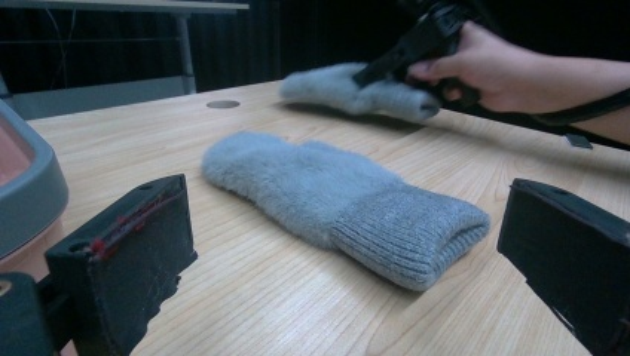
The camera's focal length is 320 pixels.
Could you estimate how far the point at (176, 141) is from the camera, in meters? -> about 0.350 meters
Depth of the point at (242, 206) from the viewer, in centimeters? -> about 24.0 centimeters
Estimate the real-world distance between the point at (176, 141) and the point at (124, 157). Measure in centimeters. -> about 5.7 centimeters
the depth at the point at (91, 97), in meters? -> about 1.420 meters
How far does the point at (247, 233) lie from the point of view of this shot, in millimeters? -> about 212 millimeters
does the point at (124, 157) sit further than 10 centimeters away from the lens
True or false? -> true
